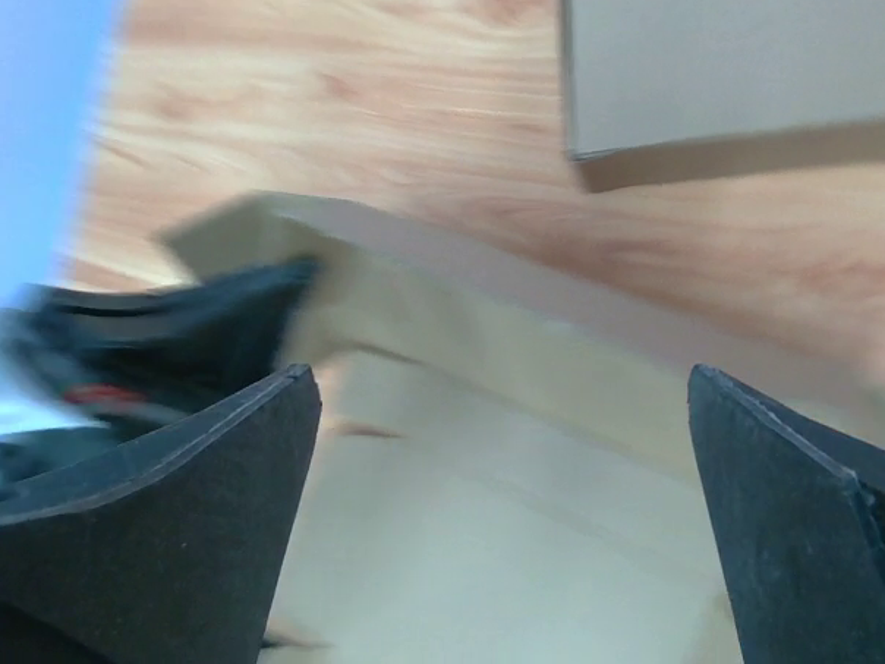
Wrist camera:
Operator: The distance from the gripper fingertips to the box at (771, 63) is what? Measure in metres.
Robot: 0.313 m
